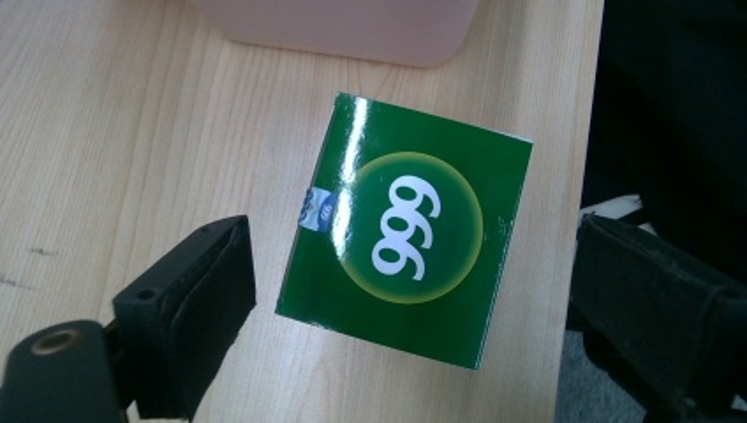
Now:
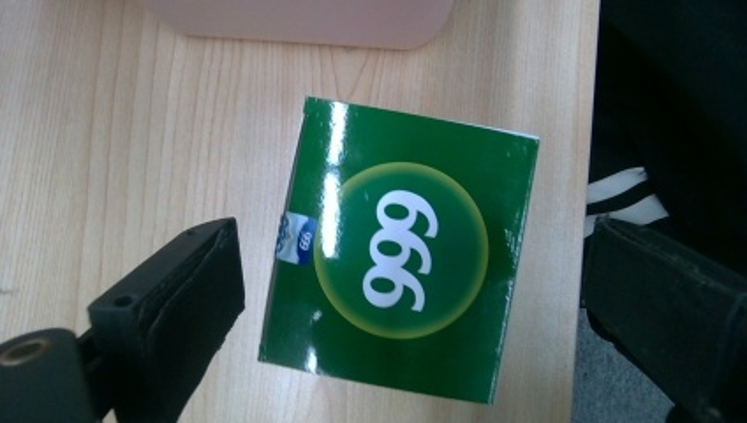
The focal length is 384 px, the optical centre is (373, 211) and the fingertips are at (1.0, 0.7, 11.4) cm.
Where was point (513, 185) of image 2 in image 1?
[508, 180]
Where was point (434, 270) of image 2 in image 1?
[434, 246]
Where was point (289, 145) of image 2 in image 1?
[314, 142]
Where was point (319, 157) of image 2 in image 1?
[344, 143]
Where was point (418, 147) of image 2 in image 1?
[428, 140]
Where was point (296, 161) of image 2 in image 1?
[324, 144]
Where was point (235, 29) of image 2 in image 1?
[275, 37]
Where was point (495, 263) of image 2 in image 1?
[488, 245]
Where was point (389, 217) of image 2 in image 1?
[399, 198]
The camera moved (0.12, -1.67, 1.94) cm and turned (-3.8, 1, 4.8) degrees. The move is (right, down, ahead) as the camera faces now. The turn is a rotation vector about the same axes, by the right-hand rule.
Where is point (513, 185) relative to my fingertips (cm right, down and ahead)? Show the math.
In image 1: (508, 180)
Lens distortion: small
With the camera's turn undone = (508, 180) rotated by (3.8, -1, -4.8) degrees = (498, 143)
Parallax in y = 143 − 185 = -42 px
Pixels from centre = 143 − 211 = -68 px
Depth = (focal length × move down − pixels from centre × move ahead) / parallax = (384 × (-1.67) − (-68) × 1.94) / (-42) = (-641.28 − (-131.92)) / (-42) = -509.36 / (-42) = 12.1 cm
Right of the camera = (x − centre x) × depth / focal length = (513 − 373) × 12.1 / 384 = 4.4 cm
Down from the camera = (y − centre y) × depth / focal length = (185 − 211) × 12.1 / 384 = -0.8 cm
From the fingertips = (right, down, depth) − fingertips = (4.4, -0.8, 12.1) − (1.0, 0.7, 11.4) = (3.4, -1.5, 0.7) cm
Between the fingers? maybe
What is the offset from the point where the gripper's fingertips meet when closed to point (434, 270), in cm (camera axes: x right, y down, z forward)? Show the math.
In image 1: (434, 246)
Lens distortion: small
With the camera's turn undone = (434, 246) rotated by (3.8, -1, -4.8) degrees = (429, 215)
Parallax in y = 215 − 270 = -55 px
Pixels from centre = 215 − 211 = 4 px
Depth = (focal length × move down − pixels from centre × move ahead) / parallax = (384 × (-1.67) − 4 × 1.94) / (-55) = (-641.28 − 7.76) / (-55) = -649.04 / (-55) = 11.8 cm
Right of the camera = (x − centre x) × depth / focal length = (434 − 373) × 11.8 / 384 = 1.9 cm
Down from the camera = (y − centre y) × depth / focal length = (270 − 211) × 11.8 / 384 = 1.8 cm
From the fingertips = (right, down, depth) − fingertips = (1.9, 1.8, 11.8) − (1.0, 0.7, 11.4) = (0.9, 1.1, 0.4) cm
Between the fingers? maybe
